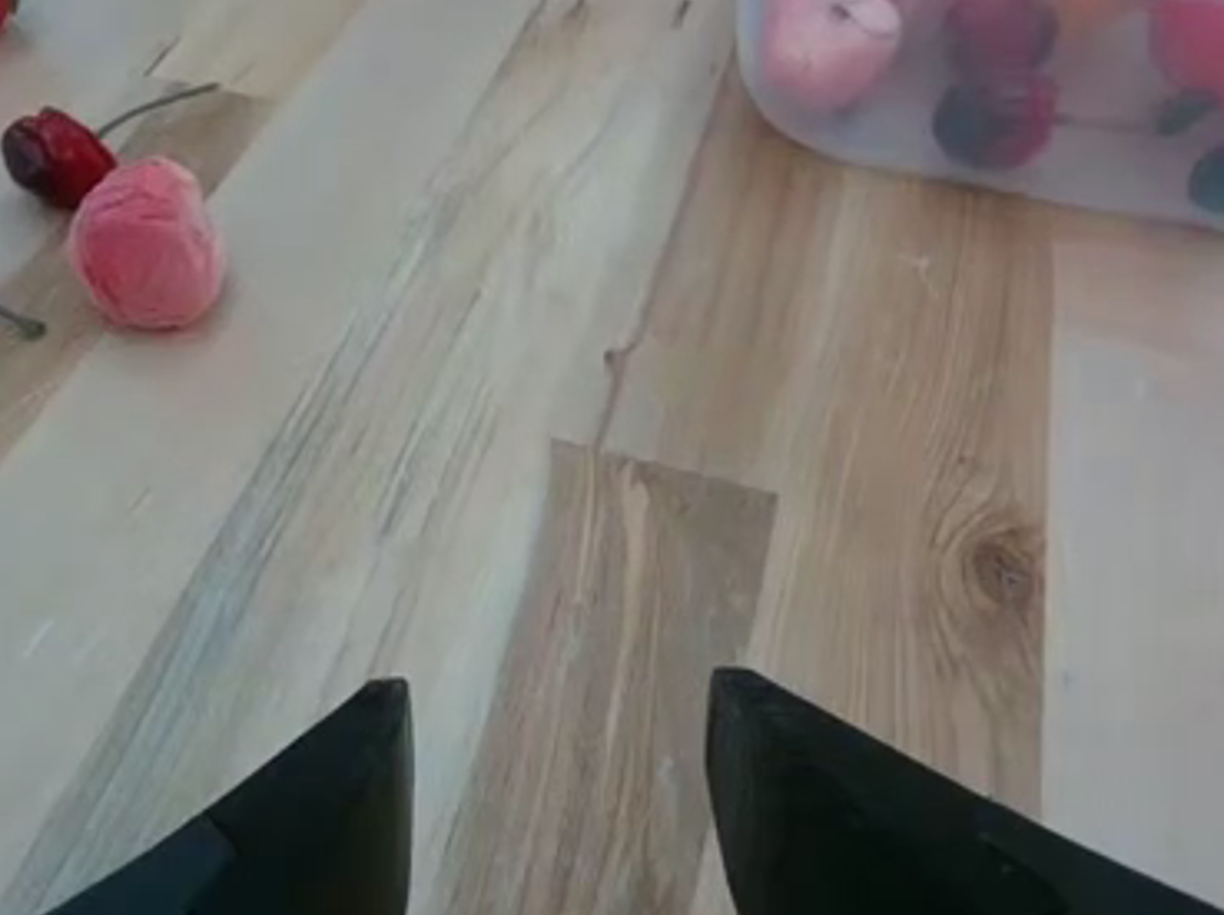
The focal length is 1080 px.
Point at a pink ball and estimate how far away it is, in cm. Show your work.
Position in the image: (147, 246)
Endpoints: (115, 172), (173, 328)
Size in pixels = sqrt((173 - 115)**2 + (328 - 172)**2) = 166 px
Real size ~ 3.0 cm
Depth = focal length * real size / size in pixels = 1080 * 3.0 / 166 = 19.5 cm
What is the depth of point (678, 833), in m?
0.148
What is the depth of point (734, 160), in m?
0.243
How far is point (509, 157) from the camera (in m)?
0.245
